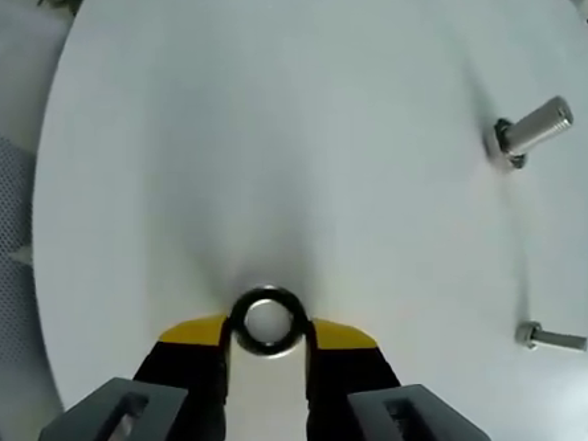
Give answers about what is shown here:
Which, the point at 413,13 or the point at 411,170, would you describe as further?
the point at 413,13

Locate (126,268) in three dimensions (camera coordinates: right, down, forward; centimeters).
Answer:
(-8.1, 2.5, 12.0)

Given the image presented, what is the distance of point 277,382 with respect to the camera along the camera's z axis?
0.12 m

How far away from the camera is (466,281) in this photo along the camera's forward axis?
13.4cm

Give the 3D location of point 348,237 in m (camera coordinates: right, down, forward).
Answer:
(0.026, 0.008, 0.131)

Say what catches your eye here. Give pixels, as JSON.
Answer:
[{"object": "thinner small bolt", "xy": [552, 337]}, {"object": "metal ring washer", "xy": [268, 322]}, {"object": "large upright bolt", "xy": [533, 129]}]

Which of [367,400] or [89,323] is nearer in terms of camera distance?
[367,400]

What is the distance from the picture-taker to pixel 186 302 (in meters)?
0.12

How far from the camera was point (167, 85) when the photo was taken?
135 millimetres

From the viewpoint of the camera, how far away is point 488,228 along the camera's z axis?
0.14 m

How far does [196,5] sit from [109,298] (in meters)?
0.20

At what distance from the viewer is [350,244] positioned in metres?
0.13

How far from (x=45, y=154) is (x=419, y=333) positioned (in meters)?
0.24

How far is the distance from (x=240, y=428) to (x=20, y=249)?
0.564 feet

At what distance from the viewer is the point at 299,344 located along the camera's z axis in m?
0.12

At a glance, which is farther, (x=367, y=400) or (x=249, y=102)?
(x=249, y=102)

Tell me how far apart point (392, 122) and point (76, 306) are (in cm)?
20.1

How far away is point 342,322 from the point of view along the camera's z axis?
126 millimetres
